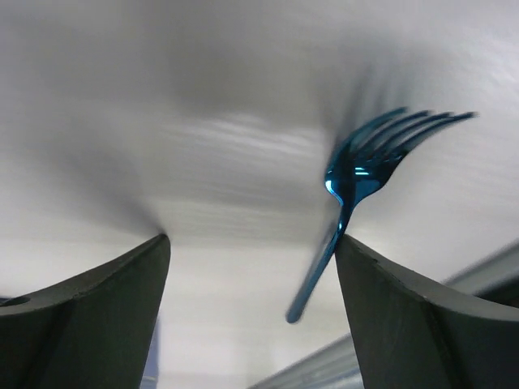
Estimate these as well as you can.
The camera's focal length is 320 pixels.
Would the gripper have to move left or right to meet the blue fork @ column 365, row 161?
Looks like right.

